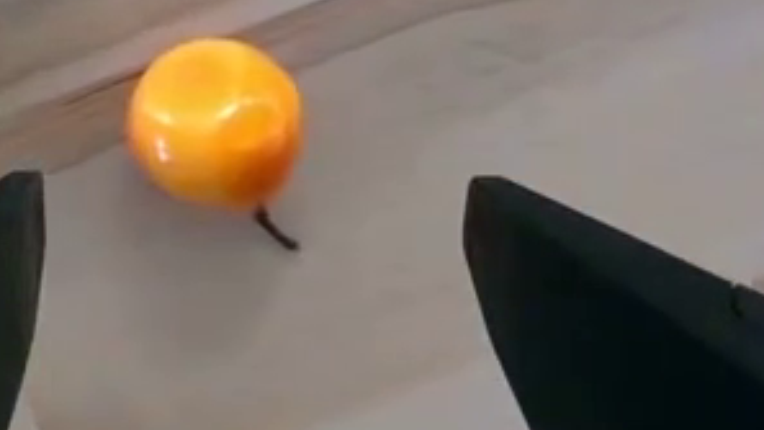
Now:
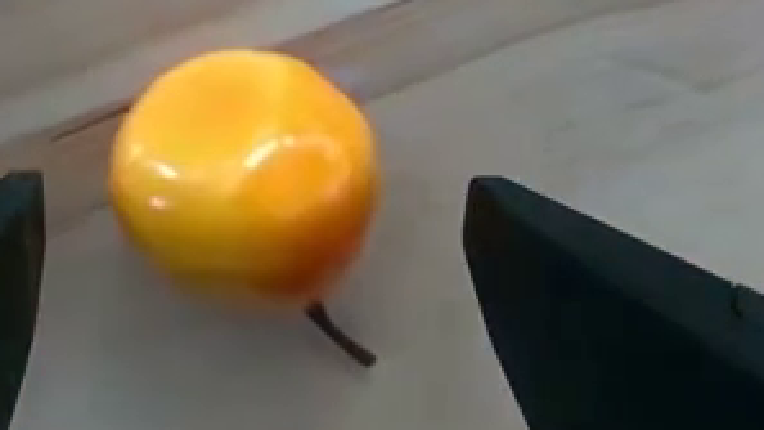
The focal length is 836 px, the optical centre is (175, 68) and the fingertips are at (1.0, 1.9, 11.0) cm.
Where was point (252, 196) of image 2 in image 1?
[223, 137]
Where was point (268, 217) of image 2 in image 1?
[233, 151]
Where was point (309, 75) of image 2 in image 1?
[259, 57]
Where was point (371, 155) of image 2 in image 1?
[299, 108]
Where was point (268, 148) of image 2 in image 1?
[234, 106]
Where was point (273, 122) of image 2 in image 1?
[236, 89]
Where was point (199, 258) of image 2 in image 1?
[185, 177]
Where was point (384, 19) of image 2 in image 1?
[308, 14]
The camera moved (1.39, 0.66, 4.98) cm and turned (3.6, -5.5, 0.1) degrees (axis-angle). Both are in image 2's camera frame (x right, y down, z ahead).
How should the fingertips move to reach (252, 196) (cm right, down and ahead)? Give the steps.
Match in image 1: (223, 137)
Lens distortion: small
With the camera's turn undone = (223, 137) rotated by (-3.6, 5.5, -0.1) degrees = (305, 191)
Shift in x = 305 - 252 = 53 px
Pixels from centre = 305 - 175 = 130 px
Depth = (focal length · move right - pixels from centre · move ahead) / shift = (836 · 1.39 - 130 · 4.98) / 53 = (1162.04 - 647.4) / 53 = 514.64 / 53 = 9.7 cm
Right of the camera = (x - centre x) · depth / focal length = (252 - 175) · 9.7 / 836 = 0.9 cm
Down from the camera = (y - centre y) · depth / focal length = (196 - 68) · 9.7 / 836 = 1.5 cm
Offset = (right, down, depth) - fingertips = (0.9, 1.5, 9.7) - (1.0, 1.9, 11.0) = (-0.1, -0.4, -1.3) cm
If I closed now, would that point be between the fingertips? yes
